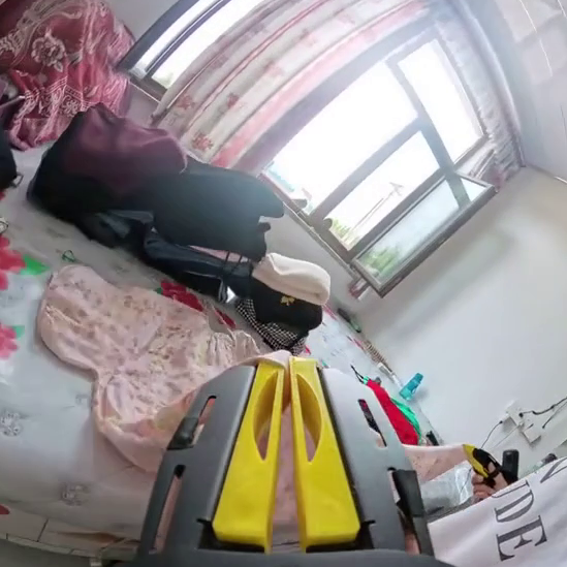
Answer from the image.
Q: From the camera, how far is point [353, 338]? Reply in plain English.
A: About 7 feet from the camera.
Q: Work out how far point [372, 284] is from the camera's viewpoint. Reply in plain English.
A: Its depth is about 7 feet.
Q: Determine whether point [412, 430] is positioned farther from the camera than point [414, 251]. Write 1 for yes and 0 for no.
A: 0
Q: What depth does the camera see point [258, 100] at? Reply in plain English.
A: Close to 5 feet.
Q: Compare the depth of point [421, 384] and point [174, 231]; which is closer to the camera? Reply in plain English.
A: Point [174, 231] is closer.
